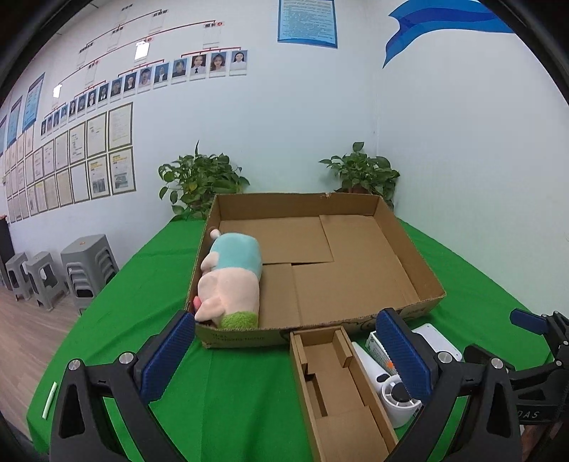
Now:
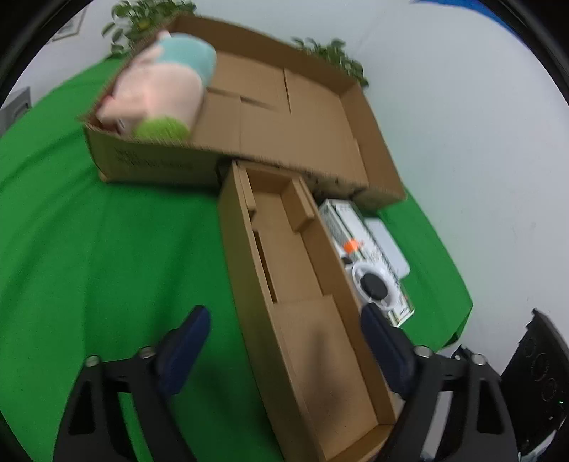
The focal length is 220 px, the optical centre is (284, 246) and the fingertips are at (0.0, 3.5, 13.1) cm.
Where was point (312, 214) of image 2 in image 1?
[350, 354]
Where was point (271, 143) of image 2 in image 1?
[322, 296]
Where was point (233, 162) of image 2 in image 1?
[291, 332]
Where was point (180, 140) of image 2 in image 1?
[252, 324]
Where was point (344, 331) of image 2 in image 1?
[377, 428]
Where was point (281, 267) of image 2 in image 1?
[332, 394]
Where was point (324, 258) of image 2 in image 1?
[362, 383]
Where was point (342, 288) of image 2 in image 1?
[373, 402]
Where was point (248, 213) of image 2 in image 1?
[302, 369]
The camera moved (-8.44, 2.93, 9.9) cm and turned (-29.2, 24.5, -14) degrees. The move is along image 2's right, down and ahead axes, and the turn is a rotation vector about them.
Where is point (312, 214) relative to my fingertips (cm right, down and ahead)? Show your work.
Same point in image 1: (350, 354)
Lens distortion: too large to triangulate
Depth ≈ 21.5 cm
Right of the camera = (x - centre x) × depth / focal length = (312 - 284) × 21.5 / 220 = 2.7 cm
Down from the camera = (y - centre y) × depth / focal length = (214 - 246) × 21.5 / 220 = -3.1 cm
From the fingertips = (right, down, depth) - fingertips = (2.7, -3.1, 21.5) - (0.0, 3.5, 13.1) = (2.7, -6.6, 8.4) cm
Would closing now pinch that exact spot? no
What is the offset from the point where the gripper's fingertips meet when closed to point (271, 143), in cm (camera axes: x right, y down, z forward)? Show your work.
Same point in image 1: (322, 296)
Lens distortion: small
With the camera's turn undone = (322, 296) rotated by (29.2, -24.5, 14) degrees = (226, 176)
Disparity in x = 226 - 271 = -45 px
Pixels from centre = 226 - 284 = -58 px
Depth = (focal length × move right - pixels from centre × move ahead) / disparity = (220 × (-8.44) - (-58) × 9.9) / (-45) = (-1856.8 - (-574.2)) / (-45) = -1282.6 / (-45) = 28.5 cm
Right of the camera ≈ -1.9 cm
Down from the camera ≈ -14.6 cm
From the fingertips = (right, down, depth) - fingertips = (-1.9, -14.6, 28.5) - (0.0, 3.5, 13.1) = (-1.9, -18.1, 15.4) cm
Would closing now pinch that exact spot? no
